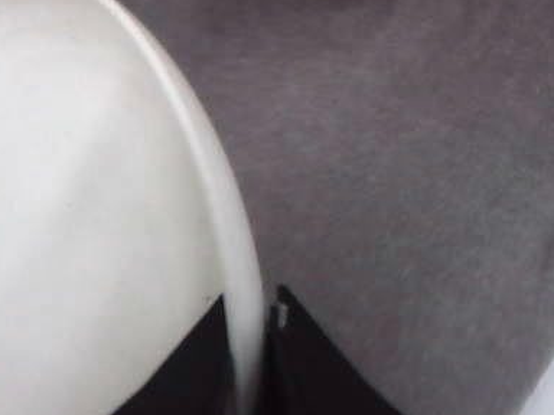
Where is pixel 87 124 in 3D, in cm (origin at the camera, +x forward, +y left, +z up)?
(16.3, 4.8, 2.1)

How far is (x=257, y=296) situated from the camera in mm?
110

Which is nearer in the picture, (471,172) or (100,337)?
(100,337)

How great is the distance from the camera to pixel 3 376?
181 millimetres

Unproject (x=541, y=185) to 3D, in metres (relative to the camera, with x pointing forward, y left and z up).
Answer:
(0.242, -0.096, 0.008)

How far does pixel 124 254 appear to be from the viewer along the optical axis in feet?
0.501

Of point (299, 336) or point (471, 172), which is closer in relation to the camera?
point (299, 336)

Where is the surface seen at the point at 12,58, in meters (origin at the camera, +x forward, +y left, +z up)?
(0.179, 0.074, 0.042)

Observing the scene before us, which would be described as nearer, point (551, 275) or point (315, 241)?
point (551, 275)

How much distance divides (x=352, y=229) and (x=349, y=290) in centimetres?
2.3

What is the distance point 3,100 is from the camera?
18.5 cm

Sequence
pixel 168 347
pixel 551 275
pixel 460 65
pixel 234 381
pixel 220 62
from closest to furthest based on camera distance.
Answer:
pixel 234 381 → pixel 168 347 → pixel 551 275 → pixel 460 65 → pixel 220 62

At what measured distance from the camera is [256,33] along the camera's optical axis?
286 millimetres

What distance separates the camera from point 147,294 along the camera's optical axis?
146 mm

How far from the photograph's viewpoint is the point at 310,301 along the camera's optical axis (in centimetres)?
25.5

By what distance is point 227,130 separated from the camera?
0.280 m

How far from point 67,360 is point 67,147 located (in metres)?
0.053

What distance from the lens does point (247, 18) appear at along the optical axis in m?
0.289

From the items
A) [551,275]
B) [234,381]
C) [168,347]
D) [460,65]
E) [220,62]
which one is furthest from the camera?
[220,62]

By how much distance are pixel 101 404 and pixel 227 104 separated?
0.159 meters

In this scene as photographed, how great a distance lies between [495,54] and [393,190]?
0.220 feet

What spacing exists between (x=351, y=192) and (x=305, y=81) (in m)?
0.053

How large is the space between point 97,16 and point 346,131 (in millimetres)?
133
